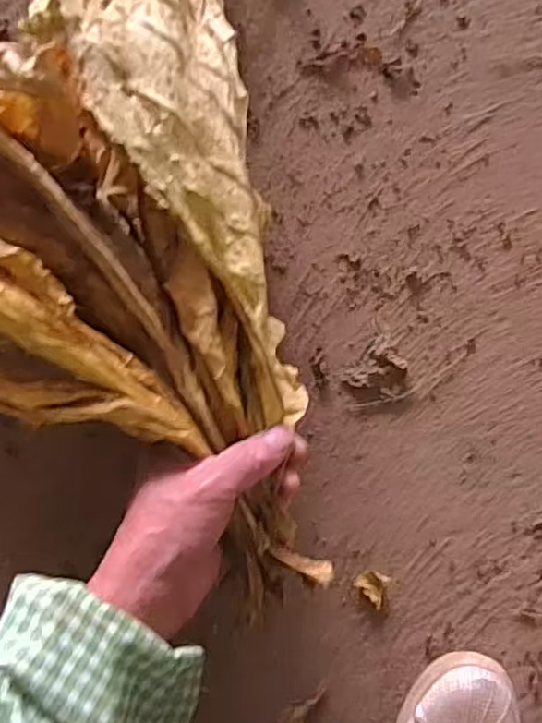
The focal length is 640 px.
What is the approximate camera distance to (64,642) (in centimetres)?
28.1

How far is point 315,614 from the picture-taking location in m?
0.489

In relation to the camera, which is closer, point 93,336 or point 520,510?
point 93,336

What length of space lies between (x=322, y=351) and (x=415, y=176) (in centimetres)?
14.7

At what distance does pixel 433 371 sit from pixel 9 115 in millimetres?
315

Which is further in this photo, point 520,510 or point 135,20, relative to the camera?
point 520,510

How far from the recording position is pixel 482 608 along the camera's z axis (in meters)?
0.477

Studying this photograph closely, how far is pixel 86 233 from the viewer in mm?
307

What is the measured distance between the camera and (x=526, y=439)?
0.470 meters

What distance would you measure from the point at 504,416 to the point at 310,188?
22.5 cm

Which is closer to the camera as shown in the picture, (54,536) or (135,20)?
(135,20)

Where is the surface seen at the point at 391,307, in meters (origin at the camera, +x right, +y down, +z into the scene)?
(0.092, -0.040, 0.478)

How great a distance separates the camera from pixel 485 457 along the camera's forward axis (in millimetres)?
474

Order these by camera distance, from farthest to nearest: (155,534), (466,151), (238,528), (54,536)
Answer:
(54,536)
(466,151)
(238,528)
(155,534)

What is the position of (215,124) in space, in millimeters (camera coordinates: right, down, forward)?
(-29, -128, 356)

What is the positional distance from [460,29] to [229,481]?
1.227ft

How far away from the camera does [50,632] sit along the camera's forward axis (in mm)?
281

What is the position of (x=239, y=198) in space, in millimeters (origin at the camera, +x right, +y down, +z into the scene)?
(-16, -86, 350)

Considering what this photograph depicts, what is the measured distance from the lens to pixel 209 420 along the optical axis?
337 mm

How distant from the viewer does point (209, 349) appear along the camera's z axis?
0.326 m

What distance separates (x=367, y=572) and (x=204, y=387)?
0.768ft

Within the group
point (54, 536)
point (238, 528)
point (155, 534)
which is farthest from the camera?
point (54, 536)

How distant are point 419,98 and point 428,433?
0.819ft
